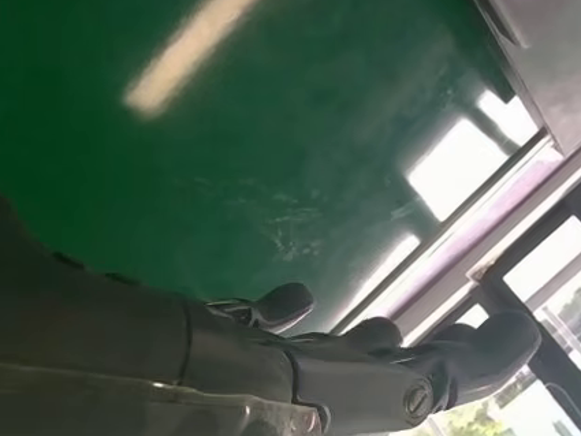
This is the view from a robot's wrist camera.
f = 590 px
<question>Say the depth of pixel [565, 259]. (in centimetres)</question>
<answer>roughly 224.8 centimetres</answer>
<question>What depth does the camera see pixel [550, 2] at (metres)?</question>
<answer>roughly 0.376 metres</answer>
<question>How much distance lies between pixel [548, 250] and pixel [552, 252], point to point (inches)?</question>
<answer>roughly 0.7 inches</answer>
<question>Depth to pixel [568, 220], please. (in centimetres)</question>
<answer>roughly 223.1 centimetres</answer>
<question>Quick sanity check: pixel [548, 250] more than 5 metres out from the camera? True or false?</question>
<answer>false</answer>
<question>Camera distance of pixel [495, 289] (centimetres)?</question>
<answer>roughly 237.7 centimetres</answer>
